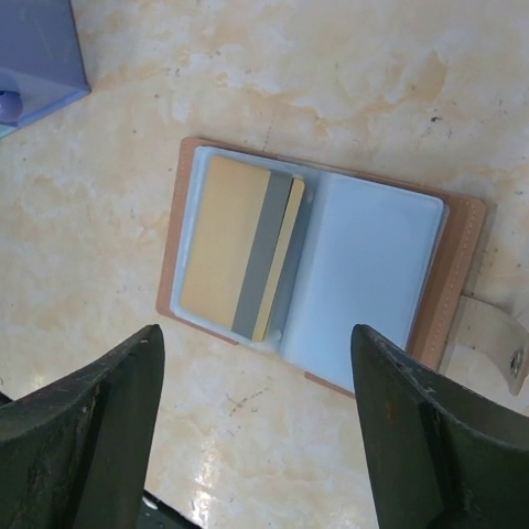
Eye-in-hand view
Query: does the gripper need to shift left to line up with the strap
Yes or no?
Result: no
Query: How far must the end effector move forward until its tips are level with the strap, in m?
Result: 0.030 m
